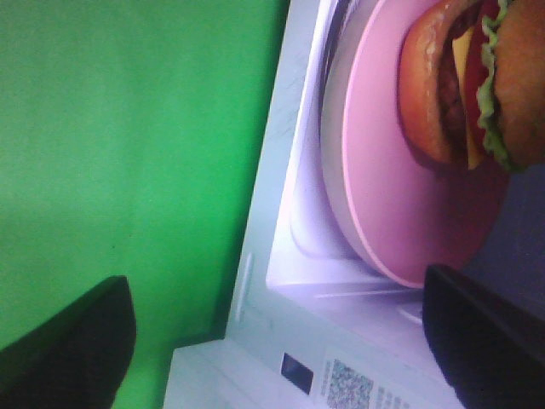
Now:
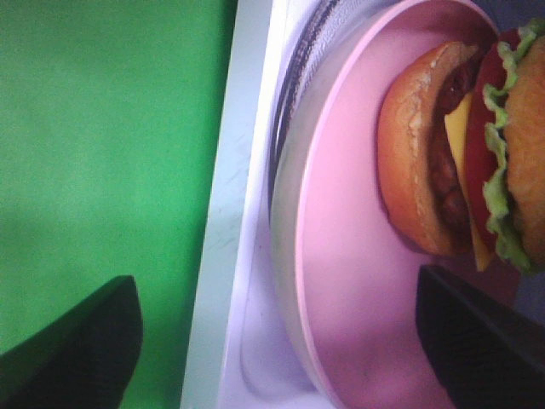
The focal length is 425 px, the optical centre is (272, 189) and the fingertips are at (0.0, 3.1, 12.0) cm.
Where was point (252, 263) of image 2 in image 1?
[304, 147]
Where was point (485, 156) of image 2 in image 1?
[480, 71]
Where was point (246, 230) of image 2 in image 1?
[301, 121]
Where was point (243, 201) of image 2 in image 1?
[300, 100]
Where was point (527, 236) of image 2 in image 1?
[506, 132]
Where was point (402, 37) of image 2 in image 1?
out of view
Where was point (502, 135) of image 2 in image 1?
[493, 51]
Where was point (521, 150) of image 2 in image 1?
[506, 63]
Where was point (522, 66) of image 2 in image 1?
[511, 3]
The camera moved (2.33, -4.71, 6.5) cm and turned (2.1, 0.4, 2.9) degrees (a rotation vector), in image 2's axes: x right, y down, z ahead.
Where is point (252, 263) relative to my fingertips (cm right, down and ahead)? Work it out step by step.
Same point in image 1: (304, 147)
Lens distortion: small
Corrected for the turn = (304, 147) rotated by (-2.1, -0.4, -2.9) degrees = (299, 161)
Shift in y = 161 - 263 = -102 px
Pixels from centre = 161 - 189 = -28 px
Depth = (focal length × move down - pixels from centre × move ahead) / shift = (425 × (-4.71) - (-28) × 6.5) / (-102) = (-2001.75 - (-182)) / (-102) = -1819.75 / (-102) = 17.8 cm
Right of the camera = (x - centre x) × depth / focal length = (252 - 272) × 17.8 / 425 = -0.8 cm
Down from the camera = (y - centre y) × depth / focal length = (263 - 189) × 17.8 / 425 = 3.1 cm
From the fingertips = (right, down, depth) - fingertips = (-0.8, 3.1, 17.8) - (0.0, 3.1, 12.0) = (-0.8, 0.0, 5.8) cm
Is that point where the fingertips would close? no
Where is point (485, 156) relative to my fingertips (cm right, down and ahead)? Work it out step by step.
Same point in image 1: (480, 71)
Lens distortion: small
Corrected for the turn = (480, 71) rotated by (-2.1, -0.4, -2.9) degrees = (469, 78)
Shift in y = 78 - 156 = -78 px
Pixels from centre = 78 - 189 = -111 px
Depth = (focal length × move down - pixels from centre × move ahead) / shift = (425 × (-4.71) - (-111) × 6.5) / (-78) = (-2001.75 - (-721.5)) / (-78) = -1280.25 / (-78) = 16.4 cm
Right of the camera = (x - centre x) × depth / focal length = (485 - 272) × 16.4 / 425 = 8.2 cm
Down from the camera = (y - centre y) × depth / focal length = (156 - 189) × 16.4 / 425 = -1.3 cm
From the fingertips = (right, down, depth) - fingertips = (8.2, -1.3, 16.4) - (0.0, 3.1, 12.0) = (8.2, -4.4, 4.4) cm
Is that point where the fingertips would close? no
